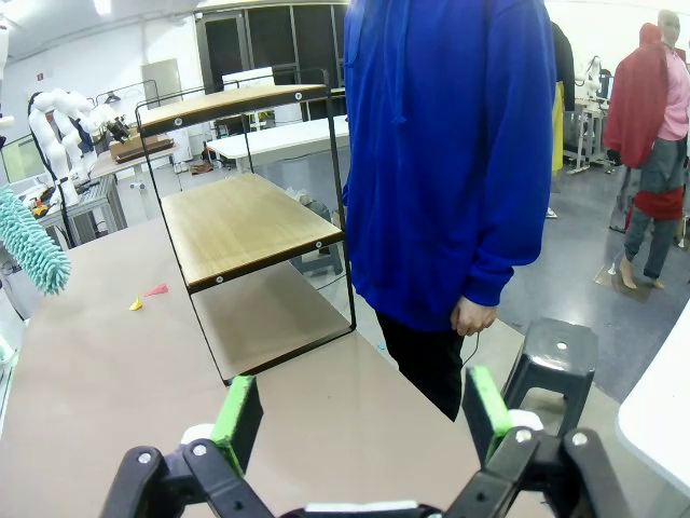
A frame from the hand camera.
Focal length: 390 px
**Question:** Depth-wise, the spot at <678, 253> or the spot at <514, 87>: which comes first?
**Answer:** The spot at <514, 87>

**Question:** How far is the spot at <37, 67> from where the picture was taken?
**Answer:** About 3.7 meters

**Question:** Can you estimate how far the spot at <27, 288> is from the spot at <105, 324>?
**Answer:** About 2.1 meters

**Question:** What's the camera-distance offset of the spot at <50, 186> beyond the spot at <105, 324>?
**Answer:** About 1.5 meters

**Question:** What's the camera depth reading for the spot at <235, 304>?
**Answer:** About 0.7 meters

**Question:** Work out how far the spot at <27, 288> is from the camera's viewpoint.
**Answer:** About 1.9 meters

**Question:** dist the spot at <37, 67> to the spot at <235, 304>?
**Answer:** About 6.0 meters

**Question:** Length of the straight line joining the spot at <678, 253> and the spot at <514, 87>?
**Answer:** About 2.7 meters

